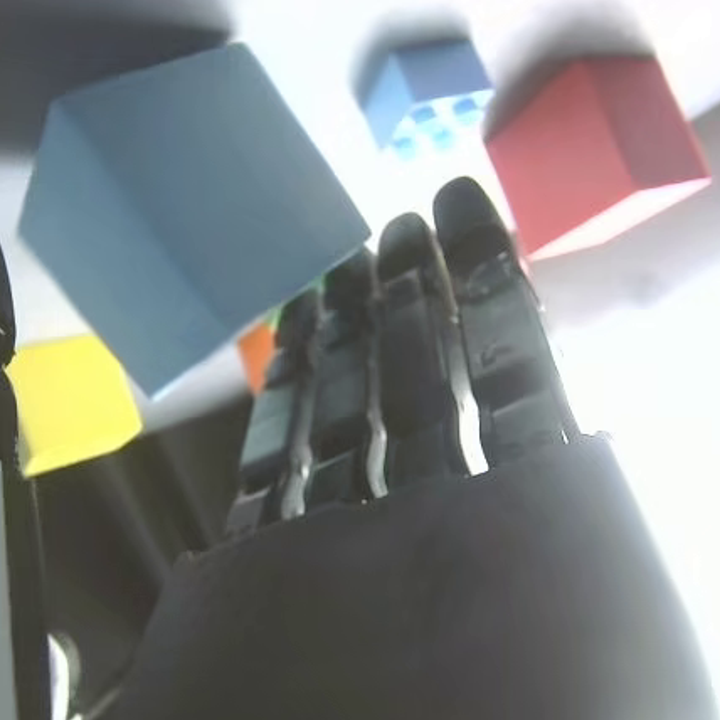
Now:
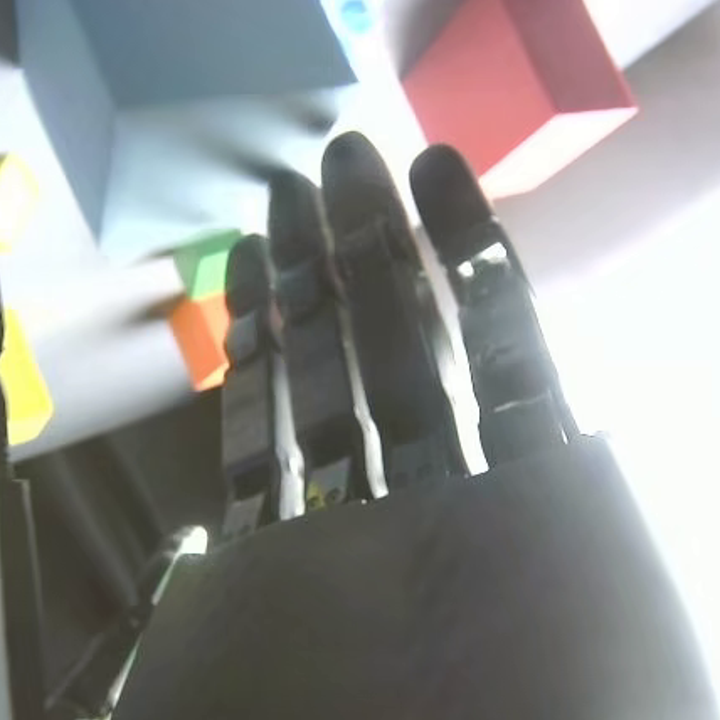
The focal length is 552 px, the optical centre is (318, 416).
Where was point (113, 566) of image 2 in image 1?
[157, 560]
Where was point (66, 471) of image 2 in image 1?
[117, 470]
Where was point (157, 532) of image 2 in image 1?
[198, 528]
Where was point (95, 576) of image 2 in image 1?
[139, 569]
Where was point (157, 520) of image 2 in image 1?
[198, 516]
